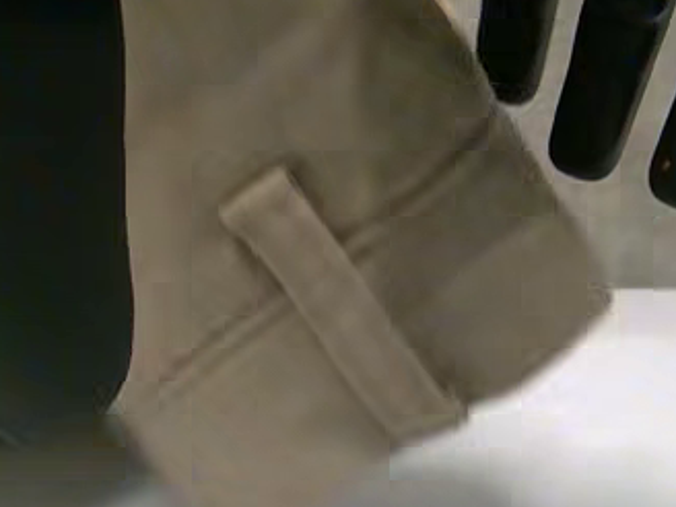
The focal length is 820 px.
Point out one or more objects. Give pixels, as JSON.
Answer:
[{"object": "shorts", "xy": [330, 69]}]

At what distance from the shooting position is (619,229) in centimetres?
62.0

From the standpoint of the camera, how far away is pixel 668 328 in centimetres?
48.6

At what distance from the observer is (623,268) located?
62.2cm

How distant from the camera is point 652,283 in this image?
0.61m
